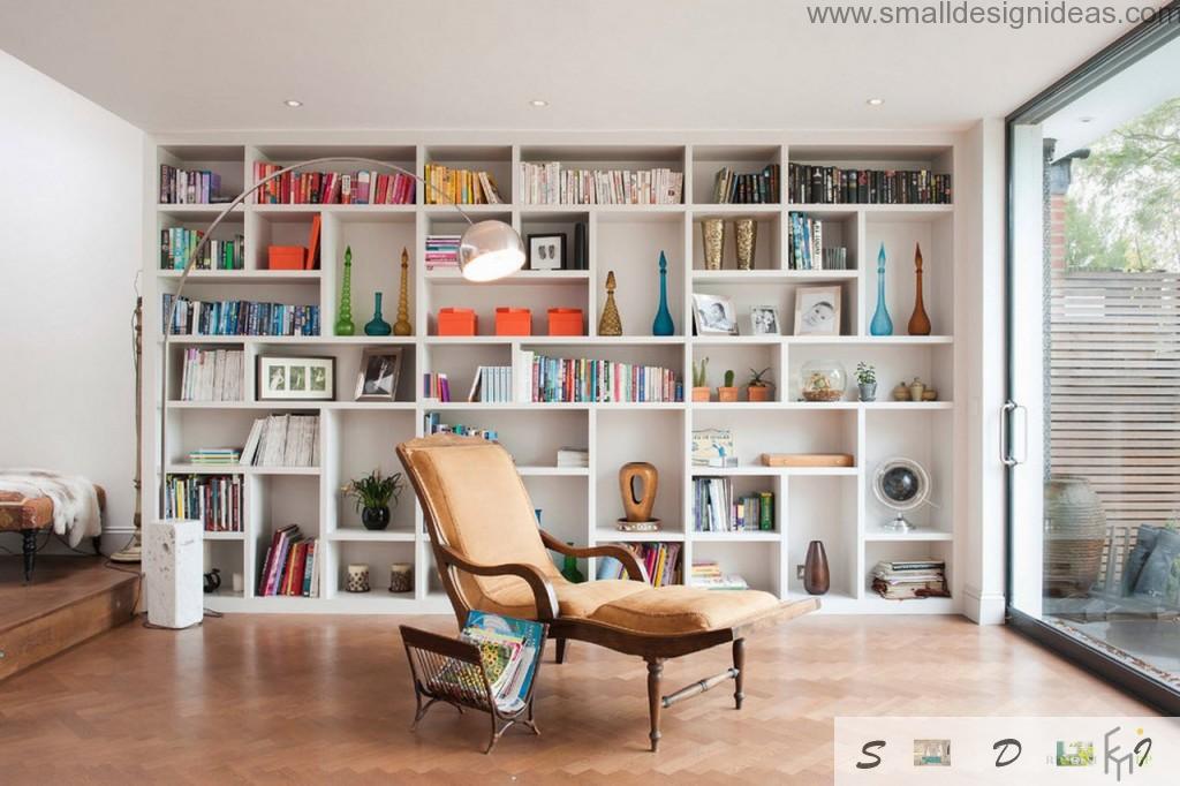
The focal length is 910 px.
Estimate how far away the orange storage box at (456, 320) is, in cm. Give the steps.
Edges: (436, 321), (477, 321)
Actual size ≈ 22.8 cm
Apparent size = 477 − 436 = 41 px
Distance = focal length × actual size / apparent size = 910 × 22.8 / 41 = 506.0 cm
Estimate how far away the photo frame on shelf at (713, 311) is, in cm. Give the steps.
Edges: (692, 313), (735, 313)
Actual size ≈ 24.0 cm
Apparent size = 735 − 692 = 43 px
Distance = focal length × actual size / apparent size = 910 × 24.0 / 43 = 507.9 cm
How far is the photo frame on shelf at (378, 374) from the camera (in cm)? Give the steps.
Edges: (377, 347), (377, 401)
Actual size ≈ 29.9 cm
Apparent size = 401 − 347 = 54 px
Distance = focal length × actual size / apparent size = 910 × 29.9 / 54 = 503.9 cm
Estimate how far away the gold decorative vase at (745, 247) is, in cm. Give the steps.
Edges: (745, 217), (745, 270)
Actual size ≈ 29.5 cm
Apparent size = 270 − 217 = 53 px
Distance = focal length × actual size / apparent size = 910 × 29.5 / 53 = 506.5 cm
